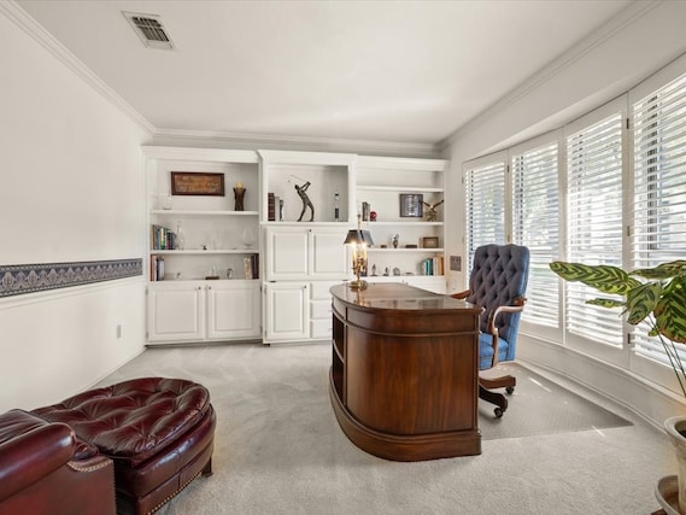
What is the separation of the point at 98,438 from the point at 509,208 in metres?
3.86

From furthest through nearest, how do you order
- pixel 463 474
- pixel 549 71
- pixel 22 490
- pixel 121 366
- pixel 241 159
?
pixel 241 159
pixel 121 366
pixel 549 71
pixel 463 474
pixel 22 490

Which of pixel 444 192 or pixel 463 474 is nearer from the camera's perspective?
pixel 463 474

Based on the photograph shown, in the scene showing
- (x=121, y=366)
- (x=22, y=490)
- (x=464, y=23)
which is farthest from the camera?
(x=121, y=366)

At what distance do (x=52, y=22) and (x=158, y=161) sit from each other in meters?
1.99

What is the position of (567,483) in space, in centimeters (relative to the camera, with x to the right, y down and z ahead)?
(114, 115, 185)

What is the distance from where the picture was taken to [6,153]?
2.29 metres

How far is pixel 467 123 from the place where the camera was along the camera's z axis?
168 inches

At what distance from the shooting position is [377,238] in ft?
16.5

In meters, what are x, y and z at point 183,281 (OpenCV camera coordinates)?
(-1.85, 0.28, 4.28)

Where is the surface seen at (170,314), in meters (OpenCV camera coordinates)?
(-1.99, 0.65, 4.24)

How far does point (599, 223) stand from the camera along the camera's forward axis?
9.32 feet

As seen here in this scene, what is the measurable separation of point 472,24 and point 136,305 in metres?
4.07

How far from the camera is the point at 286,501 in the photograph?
1.75 meters

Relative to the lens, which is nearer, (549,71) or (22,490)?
(22,490)

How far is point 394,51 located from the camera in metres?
2.76

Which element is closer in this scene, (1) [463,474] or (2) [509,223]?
(1) [463,474]

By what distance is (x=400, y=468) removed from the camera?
6.43 ft

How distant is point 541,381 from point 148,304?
412cm

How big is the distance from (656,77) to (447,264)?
293 centimetres

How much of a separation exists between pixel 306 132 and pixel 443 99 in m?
1.69

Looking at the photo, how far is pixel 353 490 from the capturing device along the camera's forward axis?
1.81 m

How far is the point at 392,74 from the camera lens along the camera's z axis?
311 cm
